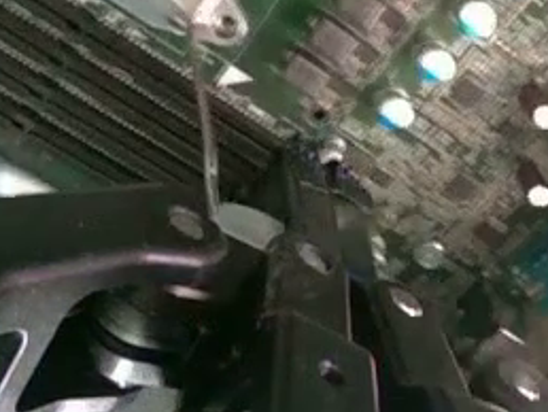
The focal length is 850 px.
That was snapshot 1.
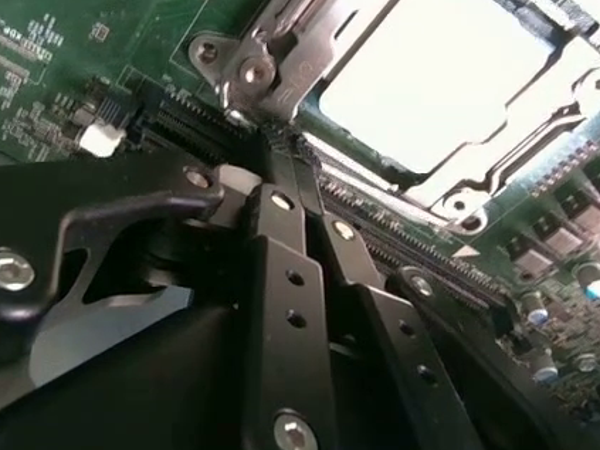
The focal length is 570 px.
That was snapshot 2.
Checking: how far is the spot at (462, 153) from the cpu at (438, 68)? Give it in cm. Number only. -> 2.7
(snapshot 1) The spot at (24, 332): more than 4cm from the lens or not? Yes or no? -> Yes.
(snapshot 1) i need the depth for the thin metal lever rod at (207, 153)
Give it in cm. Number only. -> 21.4
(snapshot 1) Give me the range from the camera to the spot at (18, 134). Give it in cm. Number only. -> 21.7
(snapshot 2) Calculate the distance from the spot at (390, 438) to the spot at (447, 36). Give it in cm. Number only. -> 9.2
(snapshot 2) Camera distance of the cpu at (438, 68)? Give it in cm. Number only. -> 13.6
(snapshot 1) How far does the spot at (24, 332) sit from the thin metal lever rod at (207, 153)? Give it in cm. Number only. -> 12.6
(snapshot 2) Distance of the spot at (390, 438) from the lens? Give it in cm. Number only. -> 7.9
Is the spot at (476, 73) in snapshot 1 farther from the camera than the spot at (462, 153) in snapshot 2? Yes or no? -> Yes.
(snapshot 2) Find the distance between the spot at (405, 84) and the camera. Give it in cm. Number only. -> 13.9
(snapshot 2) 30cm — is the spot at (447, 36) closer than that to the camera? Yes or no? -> Yes.
